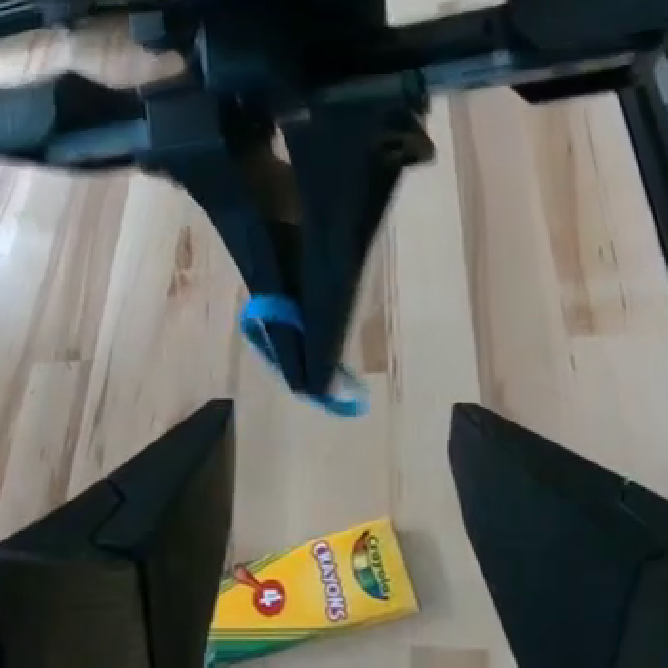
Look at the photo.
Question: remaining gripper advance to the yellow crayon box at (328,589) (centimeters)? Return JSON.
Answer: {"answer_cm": 11.6}

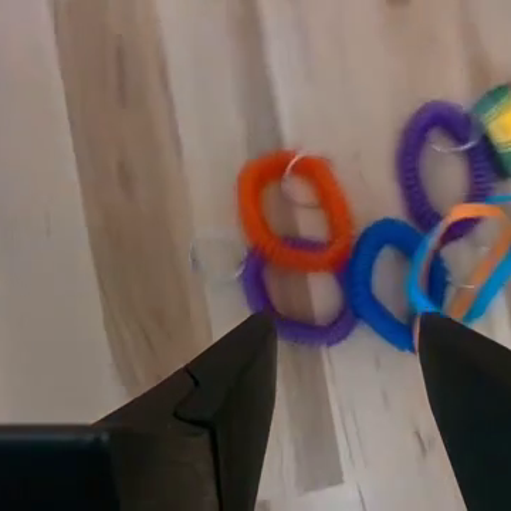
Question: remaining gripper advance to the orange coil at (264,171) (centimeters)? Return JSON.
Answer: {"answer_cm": 9.9}

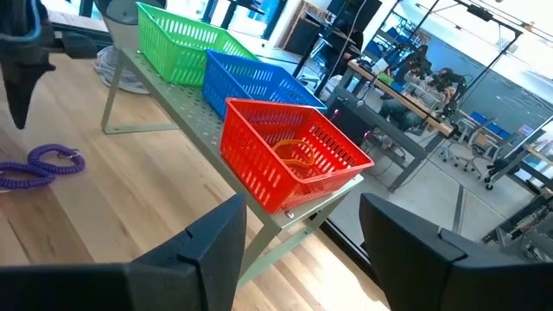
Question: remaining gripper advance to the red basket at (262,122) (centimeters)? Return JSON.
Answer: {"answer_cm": 20.8}

